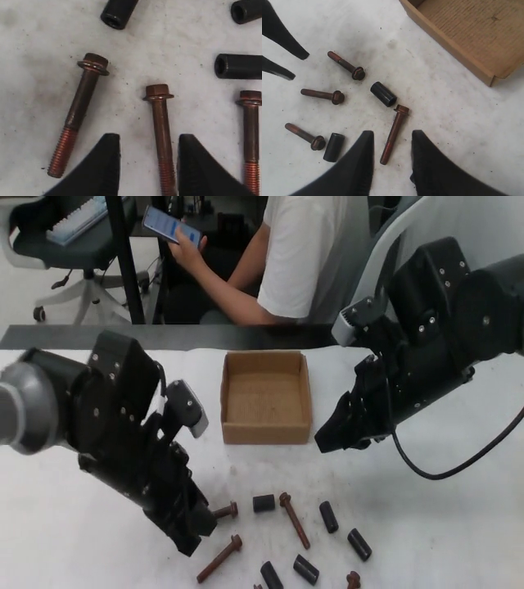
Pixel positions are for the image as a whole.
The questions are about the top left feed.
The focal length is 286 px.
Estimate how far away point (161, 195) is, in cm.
17.6
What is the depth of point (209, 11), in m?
0.215
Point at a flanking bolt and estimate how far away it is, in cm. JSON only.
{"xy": [77, 115], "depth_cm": 16.5}
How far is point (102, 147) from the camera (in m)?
0.101
